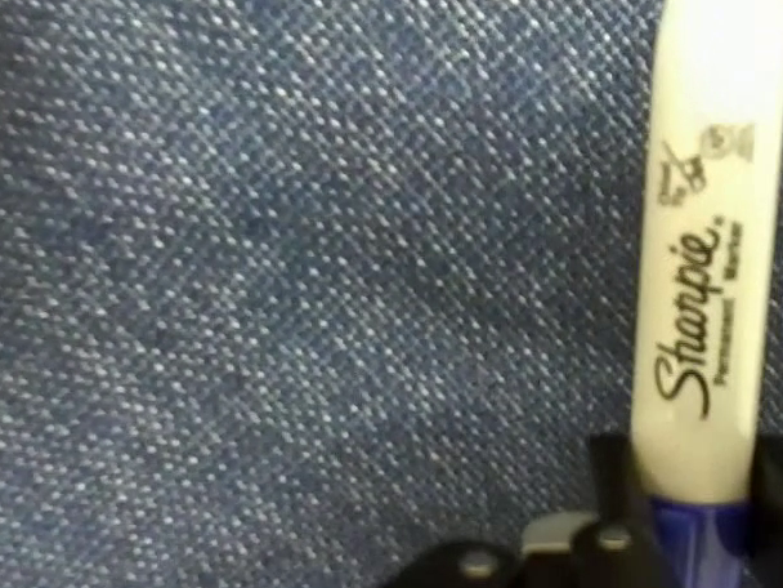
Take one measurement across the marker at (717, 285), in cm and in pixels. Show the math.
Physical size ≈ 2.0 cm
Opposite edges: (641, 280), (768, 289)
Apparent size = √((768 − 641)² + (289 − 280)²) = 127 px
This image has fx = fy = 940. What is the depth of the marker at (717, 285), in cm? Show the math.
Depth = focal length × physical size / apparent size = 940 × 2.0 / 127 = 14.8 cm
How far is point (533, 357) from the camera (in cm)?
21.9
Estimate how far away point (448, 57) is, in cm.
19.7
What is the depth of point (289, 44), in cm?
20.0
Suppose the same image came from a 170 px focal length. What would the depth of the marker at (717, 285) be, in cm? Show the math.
Depth = focal length × physical size / apparent size = 170 × 2.0 / 127 = 2.7 cm
